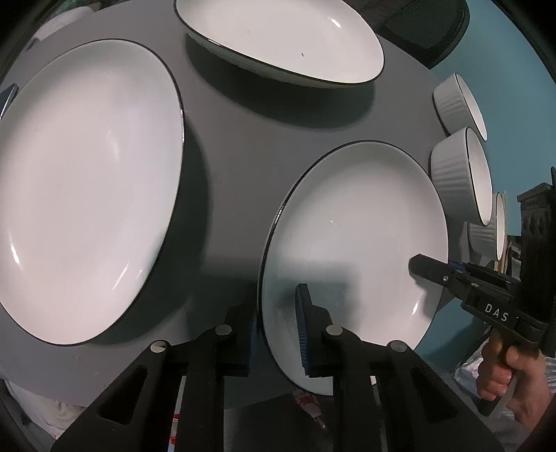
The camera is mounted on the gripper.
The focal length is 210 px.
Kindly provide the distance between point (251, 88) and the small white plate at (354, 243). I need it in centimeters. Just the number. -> 11.7
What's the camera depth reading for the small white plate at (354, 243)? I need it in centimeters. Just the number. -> 12.8
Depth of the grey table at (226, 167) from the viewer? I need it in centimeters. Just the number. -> 10.6
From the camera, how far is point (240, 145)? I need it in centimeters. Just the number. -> 10.7
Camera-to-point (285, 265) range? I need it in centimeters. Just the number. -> 11.2
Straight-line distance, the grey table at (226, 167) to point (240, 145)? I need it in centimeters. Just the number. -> 1.5
